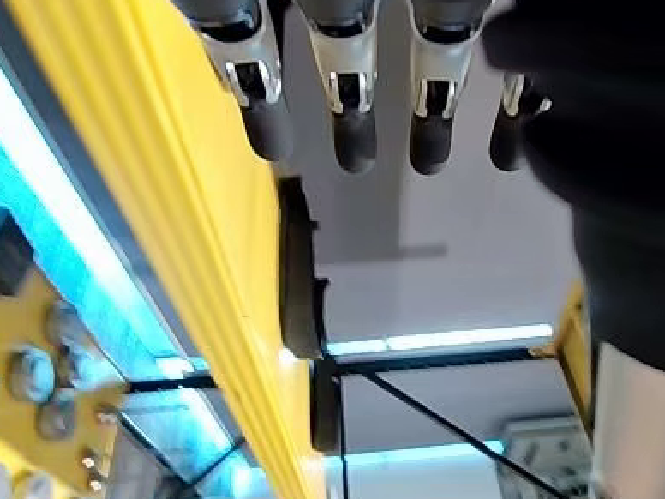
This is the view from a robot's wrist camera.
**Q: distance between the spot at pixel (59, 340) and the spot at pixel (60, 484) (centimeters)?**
25.3 cm

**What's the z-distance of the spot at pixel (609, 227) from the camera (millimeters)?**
65 mm

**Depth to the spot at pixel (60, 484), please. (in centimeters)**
97.0 cm

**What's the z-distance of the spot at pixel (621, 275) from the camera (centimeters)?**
7.0 cm

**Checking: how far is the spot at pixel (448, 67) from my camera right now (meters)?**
0.165 m

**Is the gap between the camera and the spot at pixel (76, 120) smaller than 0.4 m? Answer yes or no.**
yes

